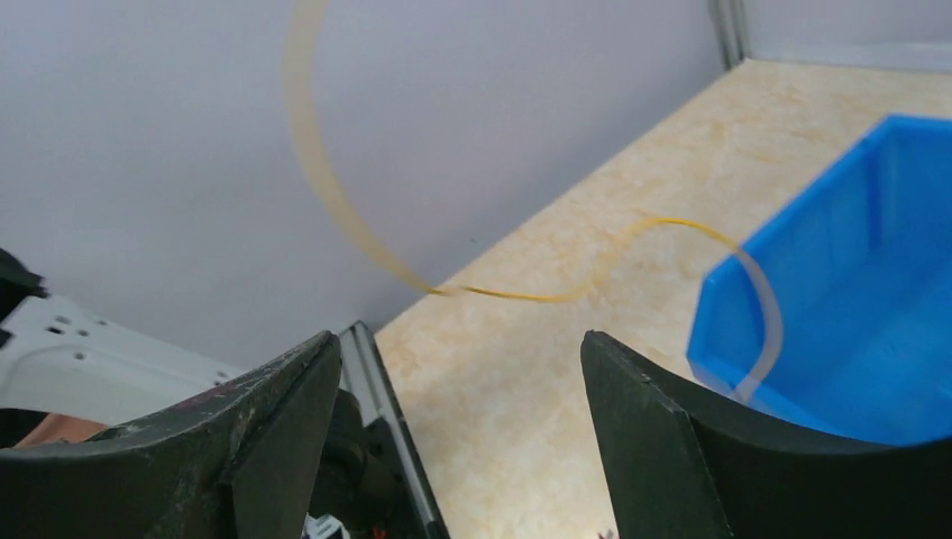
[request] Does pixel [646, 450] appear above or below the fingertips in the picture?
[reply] below
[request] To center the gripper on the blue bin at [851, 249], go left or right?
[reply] right
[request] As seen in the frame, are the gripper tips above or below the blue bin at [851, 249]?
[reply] below
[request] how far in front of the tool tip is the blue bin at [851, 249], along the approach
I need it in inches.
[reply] 7.5
